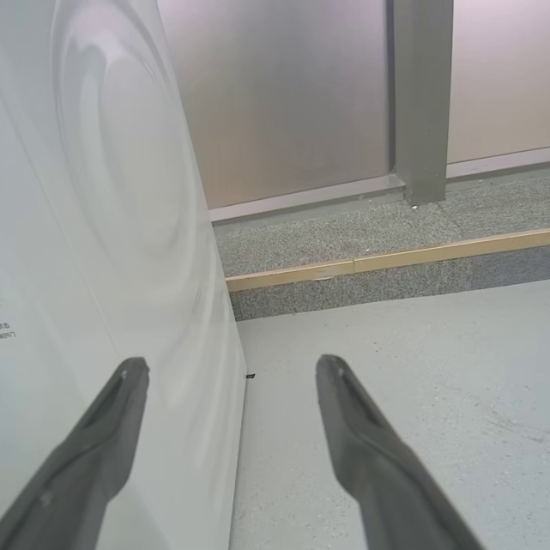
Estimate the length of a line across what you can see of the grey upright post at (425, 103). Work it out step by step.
True size ≈ 13.7 cm
Edges: (387, 103), (450, 103)
Size in the image = 450 - 387 = 63 px
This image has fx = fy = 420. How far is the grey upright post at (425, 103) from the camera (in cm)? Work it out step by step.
Distance from the camera = focal length * true size / size in the image = 420 * 13.7 / 63 = 91.3 cm
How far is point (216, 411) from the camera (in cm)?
55.7
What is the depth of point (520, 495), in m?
0.524
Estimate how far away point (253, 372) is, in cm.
82.2
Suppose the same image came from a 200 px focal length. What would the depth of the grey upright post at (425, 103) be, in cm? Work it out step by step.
Distance from the camera = focal length * true size / size in the image = 200 * 13.7 / 63 = 43.5 cm
